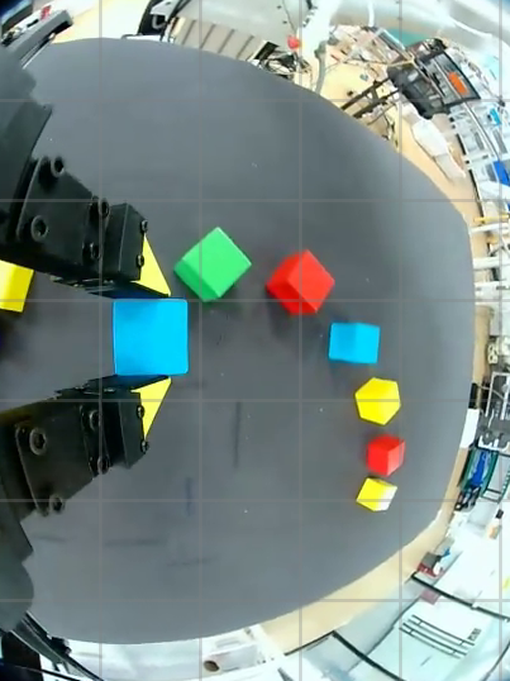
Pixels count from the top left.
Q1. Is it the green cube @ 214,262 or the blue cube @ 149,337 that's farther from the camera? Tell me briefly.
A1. The green cube lies farther out.

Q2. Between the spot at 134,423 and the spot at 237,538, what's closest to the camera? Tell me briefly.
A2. The spot at 134,423 is closer.

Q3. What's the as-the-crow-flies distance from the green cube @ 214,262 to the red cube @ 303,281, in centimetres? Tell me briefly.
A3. It comes to 6.1 cm.

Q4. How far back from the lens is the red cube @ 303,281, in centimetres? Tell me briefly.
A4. 17.1 cm.

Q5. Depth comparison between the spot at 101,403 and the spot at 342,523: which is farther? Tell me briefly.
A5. The spot at 342,523, it's more distant.

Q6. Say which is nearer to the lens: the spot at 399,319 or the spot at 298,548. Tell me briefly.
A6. The spot at 298,548, by the look of it.

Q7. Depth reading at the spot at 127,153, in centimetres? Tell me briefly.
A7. Its depth is about 13.9 cm.

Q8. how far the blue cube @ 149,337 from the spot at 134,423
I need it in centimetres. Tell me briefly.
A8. Close to 3.8 cm.

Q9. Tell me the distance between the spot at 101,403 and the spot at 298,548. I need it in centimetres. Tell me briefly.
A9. Best guess: 26.9 cm.

